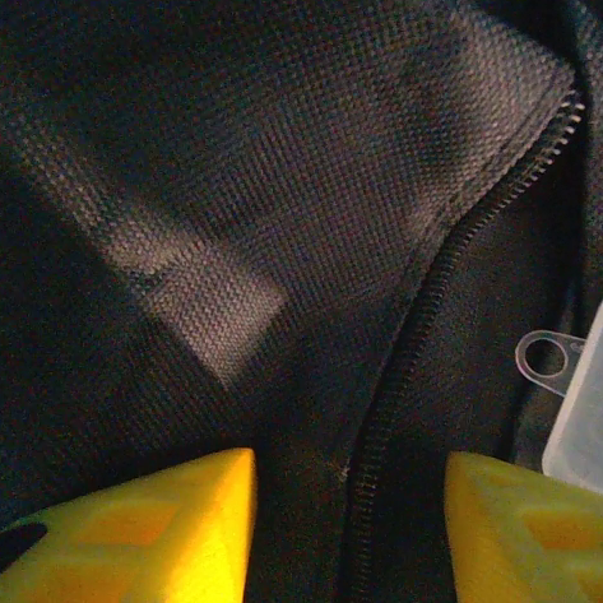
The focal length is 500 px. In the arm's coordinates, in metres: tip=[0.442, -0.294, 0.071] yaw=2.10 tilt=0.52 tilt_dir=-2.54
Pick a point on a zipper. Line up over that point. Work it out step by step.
Zipper: at (377, 427)
Going straight down, the gripper lands at: (349, 478)
Gap right in the picture ≈ 0.006 m
Gap up in the picture ≈ 0.009 m
Picture right, in the arm's axes = (cos(yaw), sin(yaw)) = (cos(2.10), sin(2.10)) = (-0.505, 0.863)
Picture up, in the arm's axes = (-sin(yaw), cos(yaw)) = (-0.863, -0.505)
Move = gap right × picture right + gap up × picture up = 0.006 × (-0.505, 0.863) + 0.009 × (-0.863, -0.505) = (-0.011, 0.001) m
New position = tip + move = (0.442, -0.294) + (-0.011, 0.001) = (0.431, -0.293) m
Length of the move = √((-0.011)² + 0.001²) = 0.011 m
Lined up already (within 0.02 m)? 0.011 < 0.02, so yes
